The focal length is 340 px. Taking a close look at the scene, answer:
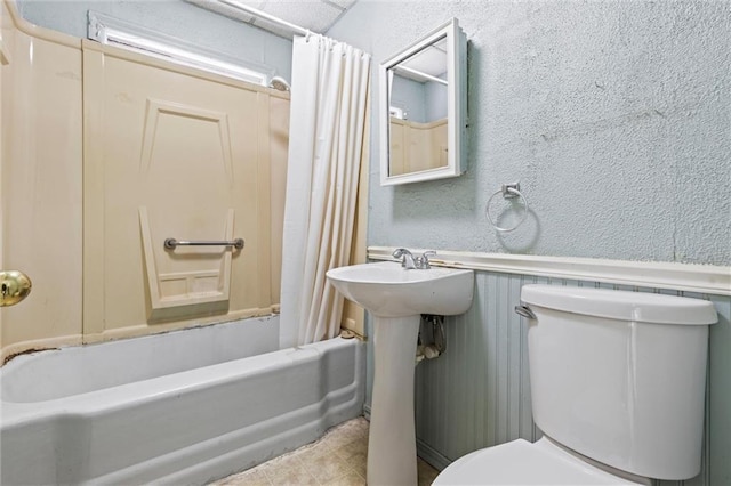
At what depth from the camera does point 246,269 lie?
6.63ft

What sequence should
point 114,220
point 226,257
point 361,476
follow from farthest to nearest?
point 226,257, point 114,220, point 361,476

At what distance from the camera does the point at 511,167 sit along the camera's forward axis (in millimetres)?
1148

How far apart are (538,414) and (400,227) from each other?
912mm

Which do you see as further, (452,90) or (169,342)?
(169,342)

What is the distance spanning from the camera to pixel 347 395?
1660 millimetres

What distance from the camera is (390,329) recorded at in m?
1.21

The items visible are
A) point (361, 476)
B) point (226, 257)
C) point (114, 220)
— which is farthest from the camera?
point (226, 257)

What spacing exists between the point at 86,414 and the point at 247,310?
1003 millimetres

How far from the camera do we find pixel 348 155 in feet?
5.72

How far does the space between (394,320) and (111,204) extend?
1464 mm

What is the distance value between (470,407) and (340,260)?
0.88 metres

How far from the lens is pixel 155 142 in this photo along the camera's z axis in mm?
1731

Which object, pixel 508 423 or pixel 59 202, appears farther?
pixel 59 202

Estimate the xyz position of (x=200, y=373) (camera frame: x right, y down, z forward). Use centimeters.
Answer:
(-62, 49, 127)

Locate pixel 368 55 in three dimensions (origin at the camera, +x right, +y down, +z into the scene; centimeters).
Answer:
(1, -97, 175)

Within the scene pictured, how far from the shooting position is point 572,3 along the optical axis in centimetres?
100

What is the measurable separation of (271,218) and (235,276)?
409mm

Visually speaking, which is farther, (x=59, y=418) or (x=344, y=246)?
(x=344, y=246)

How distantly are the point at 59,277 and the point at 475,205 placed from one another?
1.82m

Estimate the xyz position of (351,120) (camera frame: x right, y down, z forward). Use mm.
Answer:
(-73, -625, 1729)

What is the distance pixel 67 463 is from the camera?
1011mm

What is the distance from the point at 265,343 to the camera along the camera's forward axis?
2.03 metres
